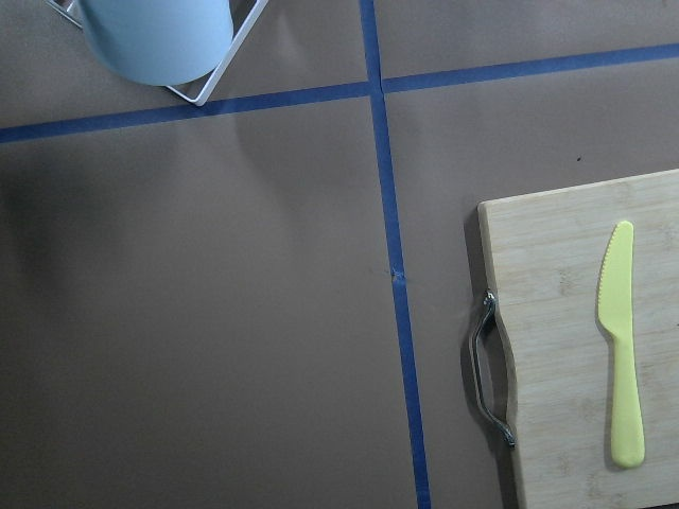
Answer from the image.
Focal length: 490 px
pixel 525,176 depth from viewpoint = 35 cm
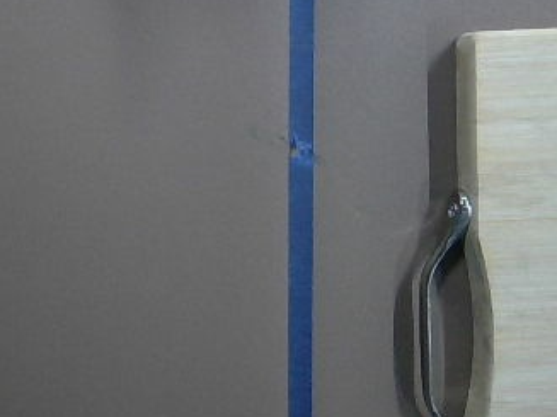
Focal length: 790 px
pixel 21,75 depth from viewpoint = 29 cm
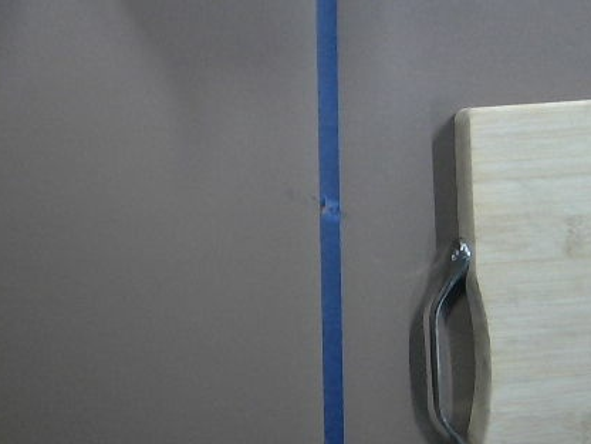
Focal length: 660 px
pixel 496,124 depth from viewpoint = 31 cm
